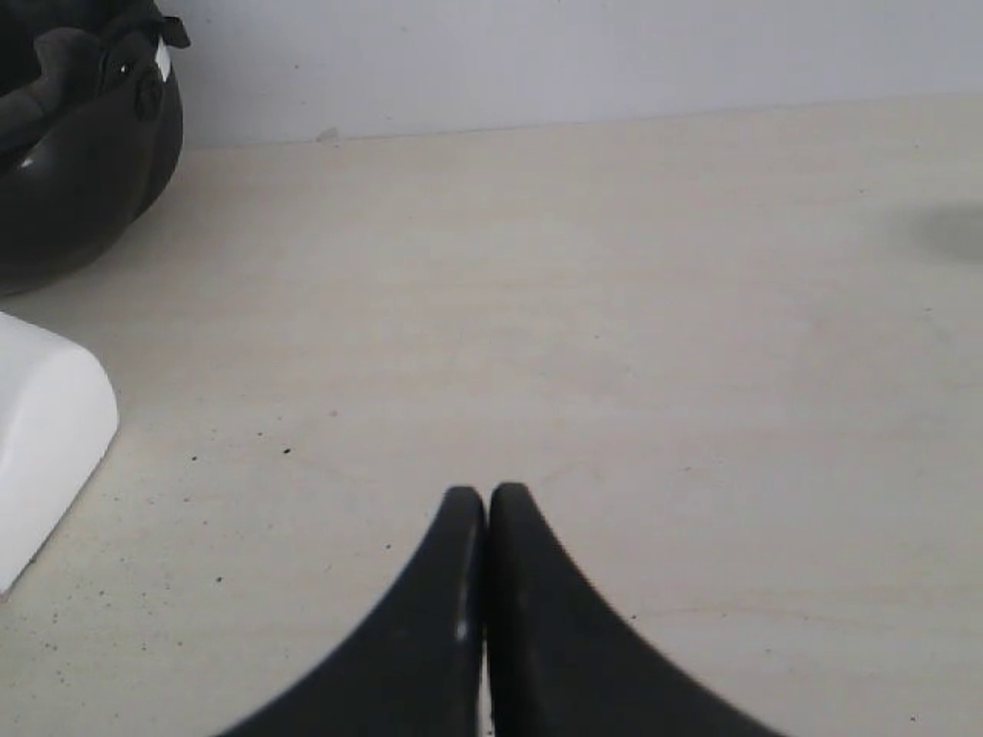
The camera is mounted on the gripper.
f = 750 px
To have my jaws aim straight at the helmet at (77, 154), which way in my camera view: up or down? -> up
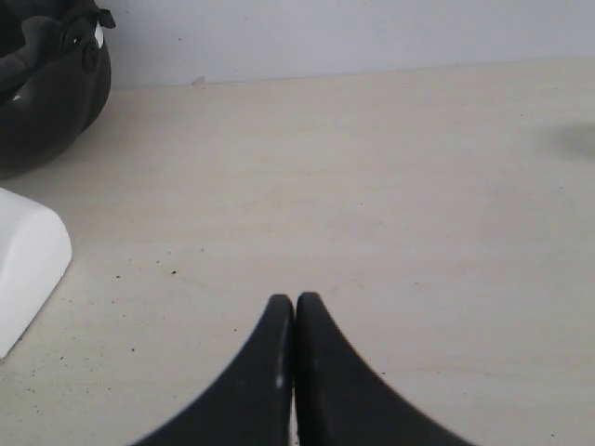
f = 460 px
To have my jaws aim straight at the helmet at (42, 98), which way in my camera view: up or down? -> up
